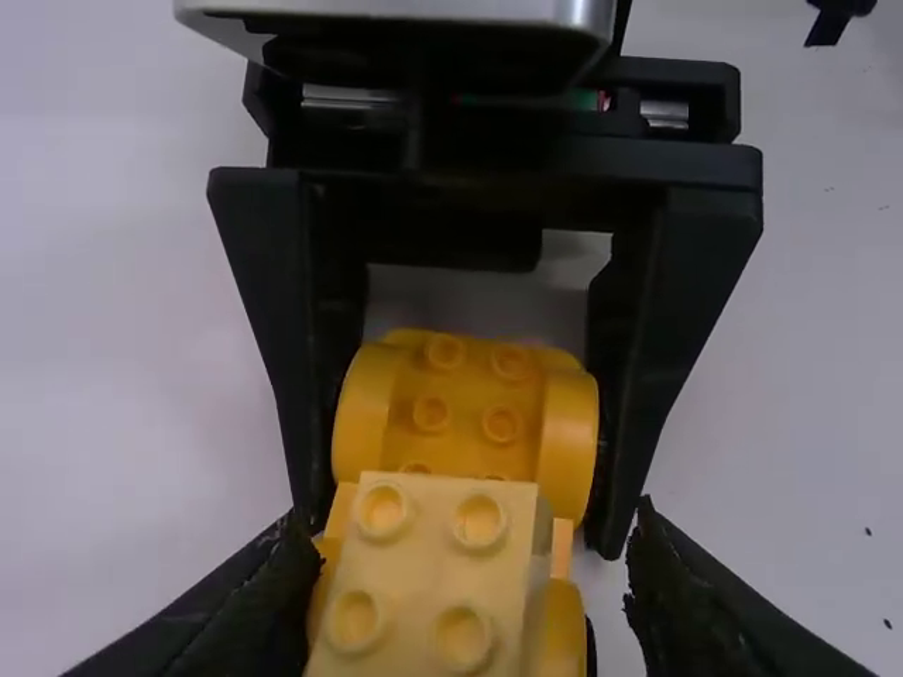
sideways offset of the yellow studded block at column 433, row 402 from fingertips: left by 0.7 cm
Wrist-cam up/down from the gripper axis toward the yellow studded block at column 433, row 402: up
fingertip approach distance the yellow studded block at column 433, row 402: 2.6 cm
